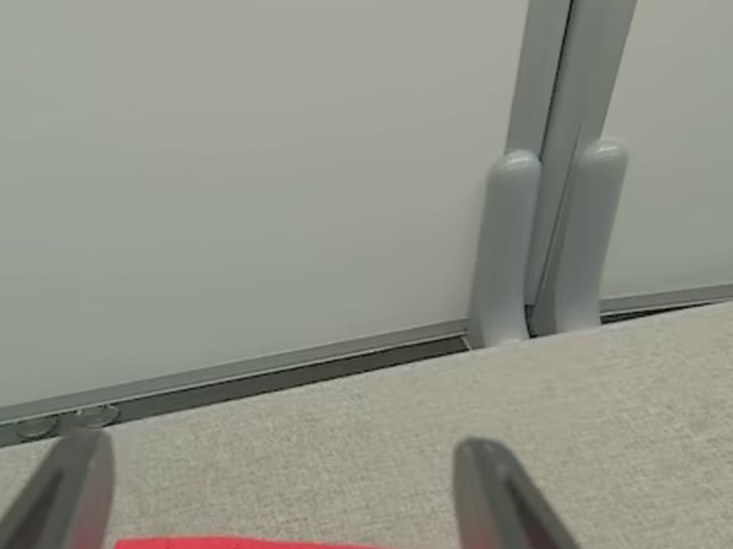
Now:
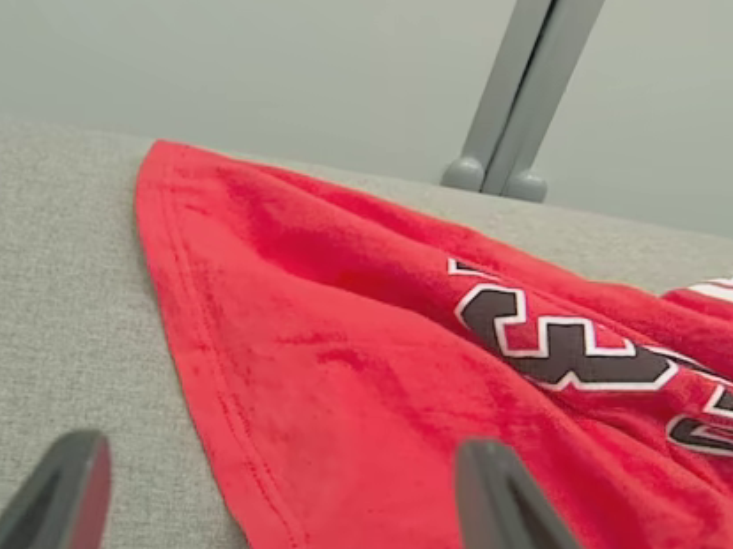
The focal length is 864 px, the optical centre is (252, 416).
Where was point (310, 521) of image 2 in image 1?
out of view
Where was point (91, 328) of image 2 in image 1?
out of view
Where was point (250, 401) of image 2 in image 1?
out of view
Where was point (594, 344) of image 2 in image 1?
out of view
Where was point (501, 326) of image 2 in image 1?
out of view
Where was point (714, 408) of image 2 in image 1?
out of view
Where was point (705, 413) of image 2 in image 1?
out of view
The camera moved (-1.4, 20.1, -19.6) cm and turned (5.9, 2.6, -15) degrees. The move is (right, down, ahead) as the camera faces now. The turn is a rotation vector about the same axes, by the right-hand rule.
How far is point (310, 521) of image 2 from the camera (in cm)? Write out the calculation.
In image 1: out of view, so can't triangulate
Depth by eye: about 26.1 cm
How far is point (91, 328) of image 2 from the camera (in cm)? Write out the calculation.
In image 1: out of view, so can't triangulate
Depth by eye: about 33.0 cm
